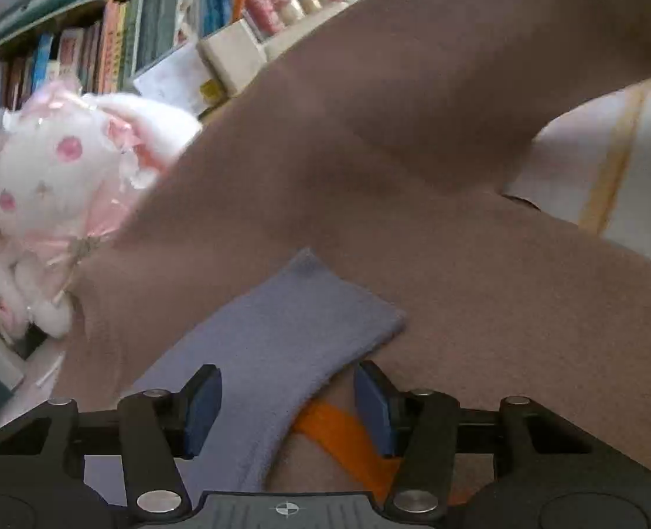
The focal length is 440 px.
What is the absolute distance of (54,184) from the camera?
255 mm

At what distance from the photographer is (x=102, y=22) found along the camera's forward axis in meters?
0.369

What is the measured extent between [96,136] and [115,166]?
0.026 metres

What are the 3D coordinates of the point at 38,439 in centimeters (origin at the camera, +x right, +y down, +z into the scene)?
(-6.0, 3.7, 7.3)

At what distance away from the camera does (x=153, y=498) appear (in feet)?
0.190

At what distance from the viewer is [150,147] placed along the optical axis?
0.289m

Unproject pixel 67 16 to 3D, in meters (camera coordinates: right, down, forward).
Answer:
(-0.250, -0.250, 0.327)

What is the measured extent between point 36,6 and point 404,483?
43.2 cm

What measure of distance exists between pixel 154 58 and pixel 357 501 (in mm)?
474

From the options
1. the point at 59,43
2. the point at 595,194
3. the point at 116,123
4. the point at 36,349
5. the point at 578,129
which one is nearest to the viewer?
the point at 595,194

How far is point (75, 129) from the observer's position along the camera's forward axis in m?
0.257

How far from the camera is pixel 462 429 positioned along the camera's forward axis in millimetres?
89

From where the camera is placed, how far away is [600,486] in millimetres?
57

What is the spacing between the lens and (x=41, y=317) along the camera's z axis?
0.942ft

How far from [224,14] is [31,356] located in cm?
41.6

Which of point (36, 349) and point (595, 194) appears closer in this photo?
point (595, 194)

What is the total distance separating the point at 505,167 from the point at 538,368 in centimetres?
12.6

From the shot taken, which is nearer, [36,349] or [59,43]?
[36,349]

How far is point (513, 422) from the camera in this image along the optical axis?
84mm

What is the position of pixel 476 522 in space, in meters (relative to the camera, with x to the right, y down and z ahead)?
(0.023, 0.038, 0.054)

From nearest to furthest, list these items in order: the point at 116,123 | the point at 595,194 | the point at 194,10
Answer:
1. the point at 595,194
2. the point at 116,123
3. the point at 194,10

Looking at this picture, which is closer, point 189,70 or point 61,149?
point 61,149

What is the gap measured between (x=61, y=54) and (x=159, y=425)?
452 mm
